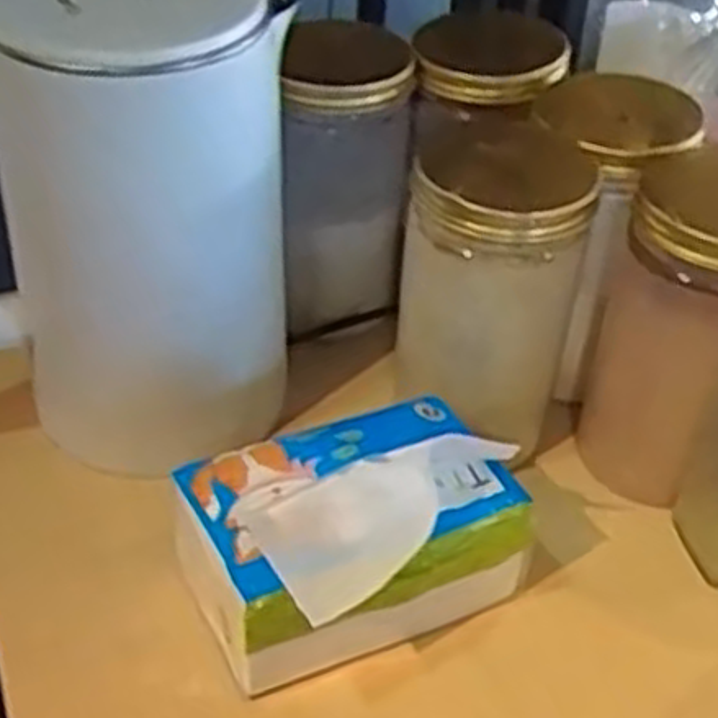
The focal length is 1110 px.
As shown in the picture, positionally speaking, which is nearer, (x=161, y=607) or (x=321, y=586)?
(x=321, y=586)

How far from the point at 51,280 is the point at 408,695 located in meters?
0.287

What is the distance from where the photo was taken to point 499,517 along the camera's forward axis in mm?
500

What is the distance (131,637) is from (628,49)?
46.6cm

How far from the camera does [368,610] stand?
0.488 meters

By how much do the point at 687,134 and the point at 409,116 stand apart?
0.491 ft

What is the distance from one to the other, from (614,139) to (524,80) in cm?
7.5

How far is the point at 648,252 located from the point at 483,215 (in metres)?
0.085

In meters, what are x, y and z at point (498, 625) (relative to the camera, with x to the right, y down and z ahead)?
(0.068, 0.130, 0.534)

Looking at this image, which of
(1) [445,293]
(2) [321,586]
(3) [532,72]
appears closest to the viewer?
(2) [321,586]

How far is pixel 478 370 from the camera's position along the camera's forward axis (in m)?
0.584

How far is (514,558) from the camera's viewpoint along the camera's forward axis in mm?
522

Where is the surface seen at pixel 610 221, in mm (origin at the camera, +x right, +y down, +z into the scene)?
(130, -71, 584)

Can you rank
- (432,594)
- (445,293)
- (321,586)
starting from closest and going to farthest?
(321,586) < (432,594) < (445,293)

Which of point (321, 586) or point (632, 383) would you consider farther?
point (632, 383)

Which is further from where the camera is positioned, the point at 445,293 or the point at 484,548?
the point at 445,293

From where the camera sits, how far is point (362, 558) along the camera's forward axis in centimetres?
47.0

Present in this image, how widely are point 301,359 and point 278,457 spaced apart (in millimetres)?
171

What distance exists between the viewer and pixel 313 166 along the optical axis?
622 millimetres

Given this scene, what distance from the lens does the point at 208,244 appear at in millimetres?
559

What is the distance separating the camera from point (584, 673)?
511mm

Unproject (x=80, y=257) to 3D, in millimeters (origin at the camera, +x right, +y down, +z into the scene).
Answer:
(-145, -52, 583)

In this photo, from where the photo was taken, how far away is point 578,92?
2.007 feet
